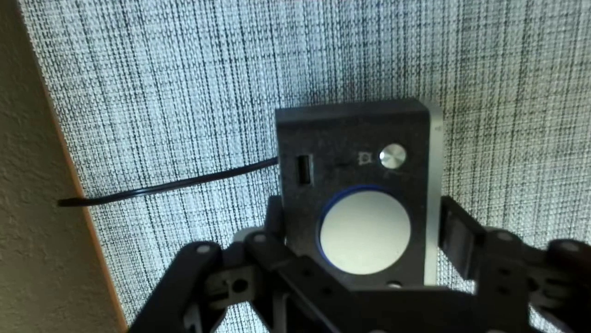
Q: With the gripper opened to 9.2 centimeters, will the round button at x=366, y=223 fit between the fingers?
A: Yep
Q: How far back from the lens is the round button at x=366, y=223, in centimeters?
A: 13.7
